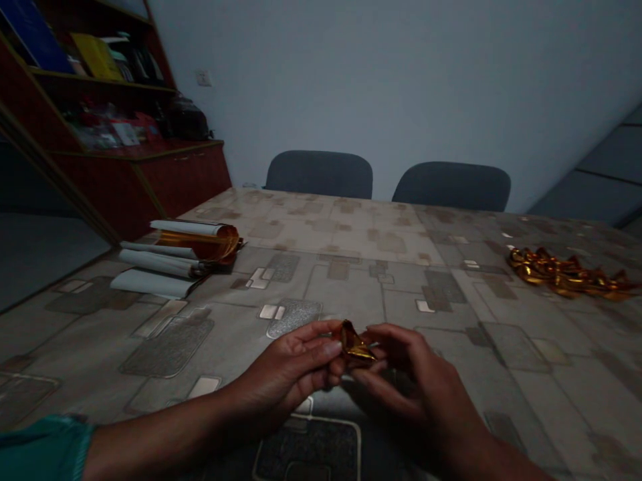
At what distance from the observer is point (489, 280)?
403 millimetres

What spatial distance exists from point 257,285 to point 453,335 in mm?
310

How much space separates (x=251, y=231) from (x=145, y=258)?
0.22 m

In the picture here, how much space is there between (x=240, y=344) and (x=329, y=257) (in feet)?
0.77

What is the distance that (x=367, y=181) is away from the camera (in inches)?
31.33

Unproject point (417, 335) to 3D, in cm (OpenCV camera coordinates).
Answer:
(8.3, 10.9, 18.0)

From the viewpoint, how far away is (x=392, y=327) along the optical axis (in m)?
0.19

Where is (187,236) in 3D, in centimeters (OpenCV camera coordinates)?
(-25.8, -1.2, 41.8)

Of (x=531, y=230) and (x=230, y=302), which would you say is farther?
(x=531, y=230)

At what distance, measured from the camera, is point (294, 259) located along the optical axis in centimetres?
42.2

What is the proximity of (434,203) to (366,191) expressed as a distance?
0.25 m

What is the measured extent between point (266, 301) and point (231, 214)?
0.36m

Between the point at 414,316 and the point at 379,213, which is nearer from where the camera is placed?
the point at 414,316

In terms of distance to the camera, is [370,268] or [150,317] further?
[370,268]

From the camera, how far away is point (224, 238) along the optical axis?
1.359 feet

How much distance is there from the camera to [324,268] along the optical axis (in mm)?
404

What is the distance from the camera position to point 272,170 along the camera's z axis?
794 millimetres

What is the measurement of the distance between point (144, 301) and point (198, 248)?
0.429 ft

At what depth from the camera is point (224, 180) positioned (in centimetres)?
177.3

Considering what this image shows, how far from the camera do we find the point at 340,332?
8.26 inches

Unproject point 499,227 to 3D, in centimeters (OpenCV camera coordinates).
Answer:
(53.0, -5.3, 60.3)

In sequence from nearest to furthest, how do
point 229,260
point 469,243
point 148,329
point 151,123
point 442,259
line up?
point 148,329 → point 229,260 → point 442,259 → point 469,243 → point 151,123

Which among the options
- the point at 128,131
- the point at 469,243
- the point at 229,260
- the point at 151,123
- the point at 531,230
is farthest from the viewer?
the point at 151,123
